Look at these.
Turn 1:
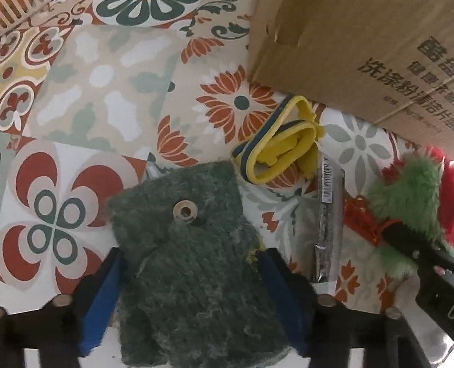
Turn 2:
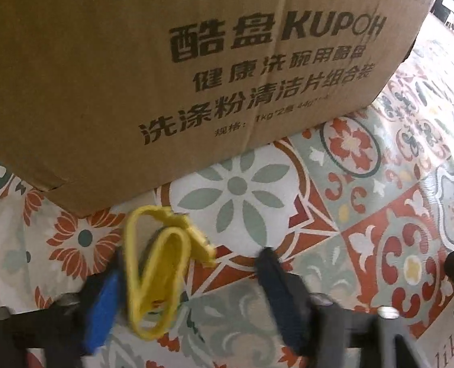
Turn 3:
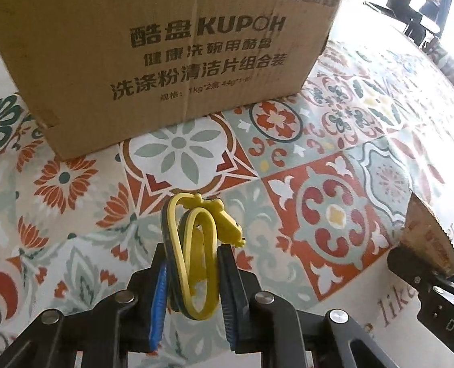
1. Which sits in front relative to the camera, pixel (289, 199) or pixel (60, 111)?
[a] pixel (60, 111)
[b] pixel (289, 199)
[a] pixel (60, 111)
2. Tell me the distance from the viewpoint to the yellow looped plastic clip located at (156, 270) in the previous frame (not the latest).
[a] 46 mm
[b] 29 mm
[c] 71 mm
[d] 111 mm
[d] 111 mm
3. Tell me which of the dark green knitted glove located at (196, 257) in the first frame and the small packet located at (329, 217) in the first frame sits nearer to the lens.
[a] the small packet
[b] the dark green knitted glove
[b] the dark green knitted glove
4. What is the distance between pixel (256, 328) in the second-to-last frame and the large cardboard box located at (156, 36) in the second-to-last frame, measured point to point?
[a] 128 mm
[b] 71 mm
[a] 128 mm
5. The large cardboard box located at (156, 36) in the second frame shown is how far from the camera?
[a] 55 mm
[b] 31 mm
[a] 55 mm
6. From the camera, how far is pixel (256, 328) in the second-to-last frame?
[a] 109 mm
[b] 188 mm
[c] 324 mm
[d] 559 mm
[a] 109 mm
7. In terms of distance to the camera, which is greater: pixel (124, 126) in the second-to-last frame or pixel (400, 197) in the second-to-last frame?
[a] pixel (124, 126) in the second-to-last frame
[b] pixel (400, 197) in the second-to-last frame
[b] pixel (400, 197) in the second-to-last frame
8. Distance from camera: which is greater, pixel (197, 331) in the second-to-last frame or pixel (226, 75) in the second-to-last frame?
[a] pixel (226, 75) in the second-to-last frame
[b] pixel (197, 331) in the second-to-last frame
[b] pixel (197, 331) in the second-to-last frame
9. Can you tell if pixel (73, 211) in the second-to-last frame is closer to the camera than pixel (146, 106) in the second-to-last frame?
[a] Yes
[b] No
[b] No
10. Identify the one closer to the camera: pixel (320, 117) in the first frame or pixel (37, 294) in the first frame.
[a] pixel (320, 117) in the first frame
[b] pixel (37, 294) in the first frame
[b] pixel (37, 294) in the first frame
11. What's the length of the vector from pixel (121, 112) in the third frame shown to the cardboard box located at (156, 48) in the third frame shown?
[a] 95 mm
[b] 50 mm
[b] 50 mm
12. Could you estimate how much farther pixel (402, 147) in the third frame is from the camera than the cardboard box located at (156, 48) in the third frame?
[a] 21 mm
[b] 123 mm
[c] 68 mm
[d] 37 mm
[b] 123 mm
